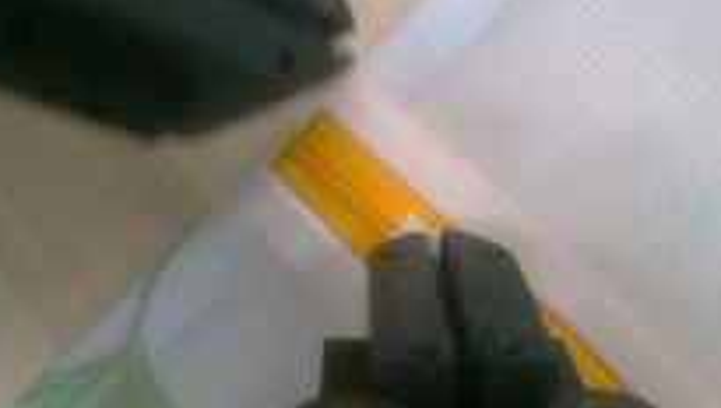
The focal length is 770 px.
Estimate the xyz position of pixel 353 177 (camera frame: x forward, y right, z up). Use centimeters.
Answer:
(12.1, -0.1, 0.4)

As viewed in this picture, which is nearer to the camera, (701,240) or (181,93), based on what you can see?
(181,93)

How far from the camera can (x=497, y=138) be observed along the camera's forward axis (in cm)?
11.8

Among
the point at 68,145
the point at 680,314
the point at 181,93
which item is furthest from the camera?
the point at 68,145

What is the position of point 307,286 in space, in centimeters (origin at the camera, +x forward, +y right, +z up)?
(11.9, -0.8, -1.3)

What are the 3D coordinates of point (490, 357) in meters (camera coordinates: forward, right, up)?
(0.066, 0.011, -0.013)

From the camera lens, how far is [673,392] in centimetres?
10.7

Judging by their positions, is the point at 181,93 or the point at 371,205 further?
the point at 371,205

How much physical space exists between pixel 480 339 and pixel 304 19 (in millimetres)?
46

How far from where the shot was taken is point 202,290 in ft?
0.401

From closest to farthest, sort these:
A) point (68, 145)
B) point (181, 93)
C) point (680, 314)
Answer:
point (181, 93), point (680, 314), point (68, 145)

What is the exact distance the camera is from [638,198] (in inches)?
4.43

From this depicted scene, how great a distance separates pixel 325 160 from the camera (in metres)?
0.122

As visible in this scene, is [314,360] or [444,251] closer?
[444,251]

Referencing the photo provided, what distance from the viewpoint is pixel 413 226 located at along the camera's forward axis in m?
0.118

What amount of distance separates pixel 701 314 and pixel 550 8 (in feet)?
0.168

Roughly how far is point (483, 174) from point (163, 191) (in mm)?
53

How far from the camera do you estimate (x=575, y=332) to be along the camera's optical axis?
0.111 metres

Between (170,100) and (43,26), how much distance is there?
0.052 feet

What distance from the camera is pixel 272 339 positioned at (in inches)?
4.69

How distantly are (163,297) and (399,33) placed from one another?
57 mm

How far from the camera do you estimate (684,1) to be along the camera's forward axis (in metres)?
0.115
